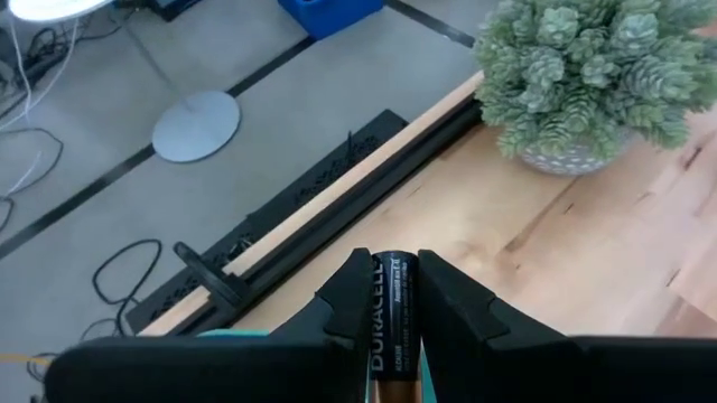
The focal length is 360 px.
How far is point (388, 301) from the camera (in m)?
0.09
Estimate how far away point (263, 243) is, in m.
0.29
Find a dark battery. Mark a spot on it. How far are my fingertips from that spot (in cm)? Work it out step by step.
Where the fingertips would meet: at (395, 268), depth ≈ 11.0 cm
Dark battery: at (393, 319), depth ≈ 9.1 cm
Ahead = object depth - fingertip depth = 9.1 - 11.0 = -1.9 cm
Right of the fingertips ≈ -0.2 cm
Down from the fingertips ≈ 1.0 cm
Total distance = √(ahead² + right² + down²) = √((-1.9)² + (-0.2)² + 1.0²) = 2.2 cm
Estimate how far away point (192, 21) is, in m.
2.04
